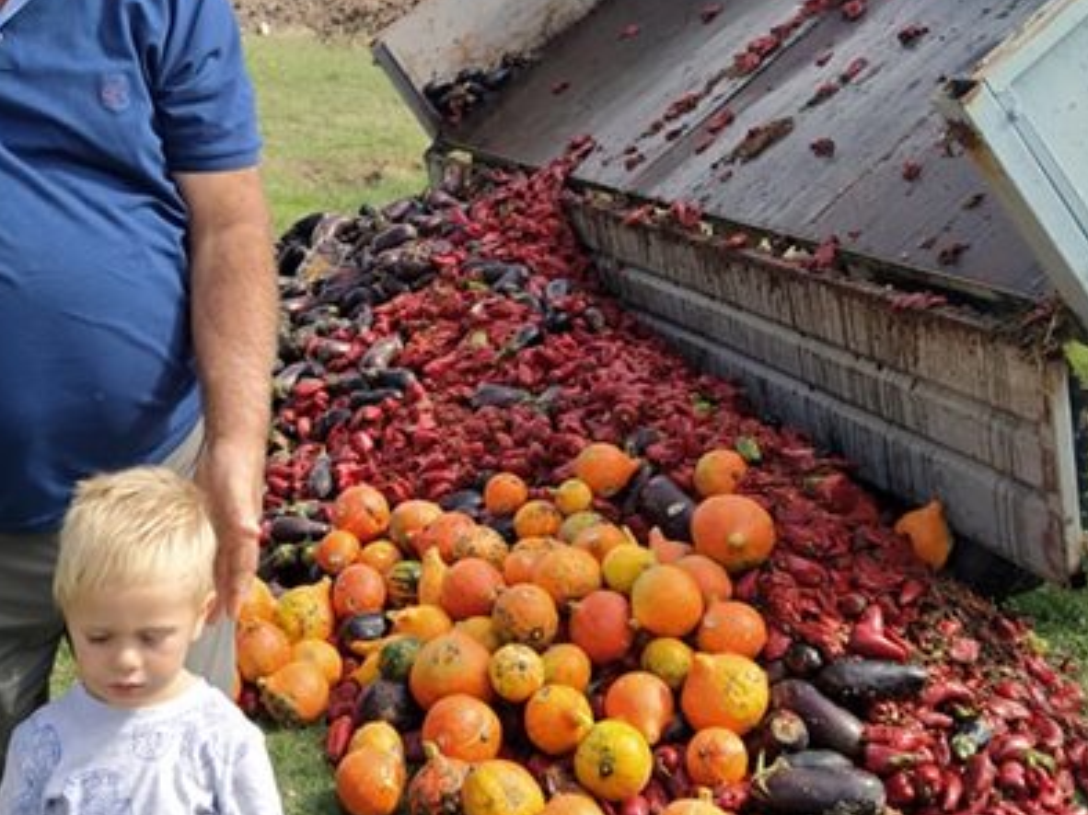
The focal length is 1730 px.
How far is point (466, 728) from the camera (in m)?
4.387
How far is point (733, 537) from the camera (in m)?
4.727
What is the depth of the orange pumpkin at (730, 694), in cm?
431.6
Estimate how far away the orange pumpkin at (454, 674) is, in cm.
457.4
